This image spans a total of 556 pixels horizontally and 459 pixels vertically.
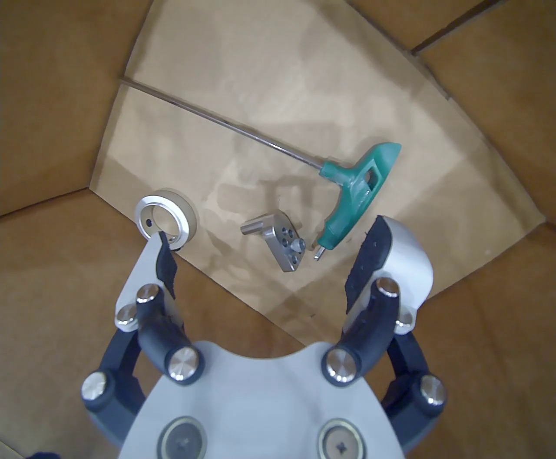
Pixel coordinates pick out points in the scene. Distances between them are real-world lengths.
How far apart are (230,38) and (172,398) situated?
0.17 meters

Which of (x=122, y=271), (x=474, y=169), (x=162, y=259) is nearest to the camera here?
(x=162, y=259)

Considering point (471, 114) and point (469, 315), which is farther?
point (469, 315)

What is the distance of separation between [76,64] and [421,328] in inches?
12.21

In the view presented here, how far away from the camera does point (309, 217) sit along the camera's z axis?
6.14 inches

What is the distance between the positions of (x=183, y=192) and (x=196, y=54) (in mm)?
96

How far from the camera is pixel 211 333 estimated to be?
0.525ft

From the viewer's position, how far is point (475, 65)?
7.7 centimetres

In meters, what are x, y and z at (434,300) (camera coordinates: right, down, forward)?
(0.146, 0.072, 0.172)

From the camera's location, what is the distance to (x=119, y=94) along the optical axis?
0.468 ft

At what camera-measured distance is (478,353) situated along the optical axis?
4.79 inches

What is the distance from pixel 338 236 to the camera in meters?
0.14

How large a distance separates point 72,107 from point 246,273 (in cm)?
17.4

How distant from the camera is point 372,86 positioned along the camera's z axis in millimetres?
114

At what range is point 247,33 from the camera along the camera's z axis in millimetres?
114

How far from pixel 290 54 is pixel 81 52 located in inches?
4.75

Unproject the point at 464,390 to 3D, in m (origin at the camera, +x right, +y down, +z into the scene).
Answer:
(0.125, 0.110, 0.114)

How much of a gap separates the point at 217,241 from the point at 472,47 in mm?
190

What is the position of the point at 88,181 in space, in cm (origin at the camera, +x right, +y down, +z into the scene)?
(-16.2, -3.4, 17.7)

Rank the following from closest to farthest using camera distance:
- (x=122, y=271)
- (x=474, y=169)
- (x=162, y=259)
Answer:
(x=162, y=259) → (x=474, y=169) → (x=122, y=271)

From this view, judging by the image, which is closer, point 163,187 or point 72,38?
point 72,38

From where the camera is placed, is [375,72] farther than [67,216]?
No

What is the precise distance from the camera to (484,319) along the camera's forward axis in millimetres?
132
